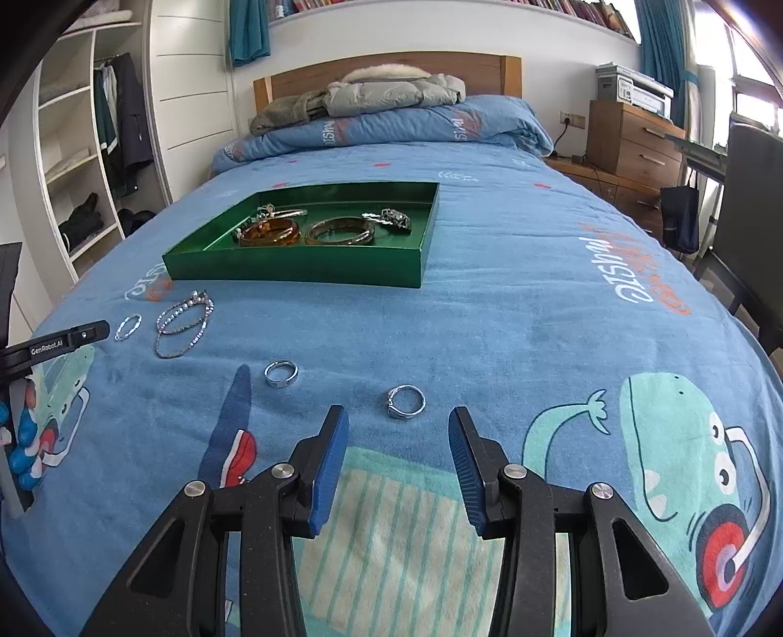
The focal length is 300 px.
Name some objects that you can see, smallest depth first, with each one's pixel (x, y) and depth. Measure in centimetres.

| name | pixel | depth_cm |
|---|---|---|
| beaded bracelet | [196, 298] | 24.5 |
| green tray | [210, 252] | 25.1 |
| amber bangle | [364, 230] | 32.5 |
| amber bangle | [273, 232] | 34.6 |
| folded gray blanket | [374, 95] | 96.2 |
| folded gray blanket | [285, 111] | 101.5 |
| wooden drawer cabinet | [608, 191] | 115.4 |

